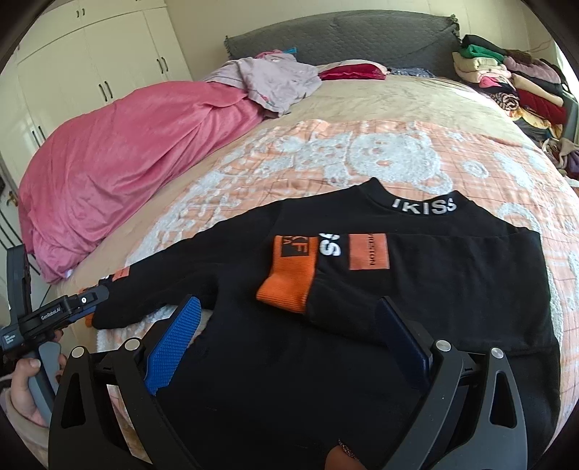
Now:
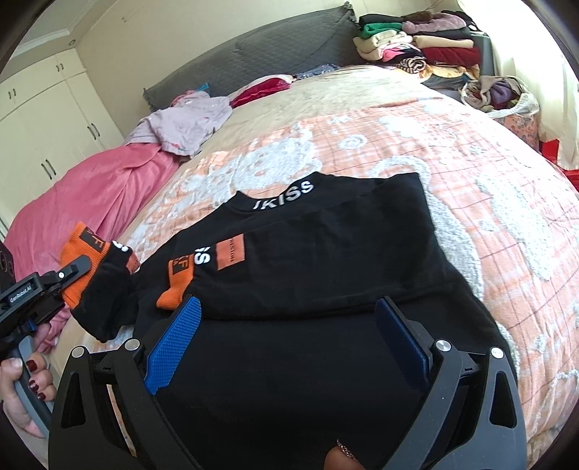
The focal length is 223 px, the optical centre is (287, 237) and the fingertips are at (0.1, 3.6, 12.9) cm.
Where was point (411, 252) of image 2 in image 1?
[533, 312]
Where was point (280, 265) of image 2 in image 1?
[431, 289]
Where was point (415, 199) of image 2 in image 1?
[539, 261]
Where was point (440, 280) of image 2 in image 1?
[548, 343]
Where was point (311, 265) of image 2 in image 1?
[460, 298]
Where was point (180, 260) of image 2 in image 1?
[295, 240]
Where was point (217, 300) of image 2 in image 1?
[356, 313]
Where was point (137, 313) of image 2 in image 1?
[215, 296]
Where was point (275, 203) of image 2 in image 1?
[418, 210]
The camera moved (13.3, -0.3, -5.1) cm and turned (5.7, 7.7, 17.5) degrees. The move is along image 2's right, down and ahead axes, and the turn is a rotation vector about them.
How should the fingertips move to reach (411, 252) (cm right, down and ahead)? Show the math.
Same point in image 1: (533, 312)
Lens distortion: too large to triangulate
Estimated depth ≈ 18.4 cm
Right of the camera ≈ 11.5 cm
Down from the camera ≈ 1.4 cm
From the fingertips = (right, down, depth) - fingertips = (11.5, 1.4, 18.4) - (0.1, 3.6, 12.9) = (11.4, -2.2, 5.5) cm
Between the fingers? no
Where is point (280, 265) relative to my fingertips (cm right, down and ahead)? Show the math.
Same point in image 1: (431, 289)
Lens distortion: too large to triangulate
Estimated depth ≈ 24.0 cm
Right of the camera = (x - centre x) * depth / focal length = (280 - 287) * 24.0 / 223 = -0.8 cm
Down from the camera = (y - centre y) * depth / focal length = (265 - 237) * 24.0 / 223 = 3.0 cm
From the fingertips = (right, down, depth) - fingertips = (-0.8, 3.0, 24.0) - (0.1, 3.6, 12.9) = (-0.9, -0.6, 11.1) cm
Between the fingers? no
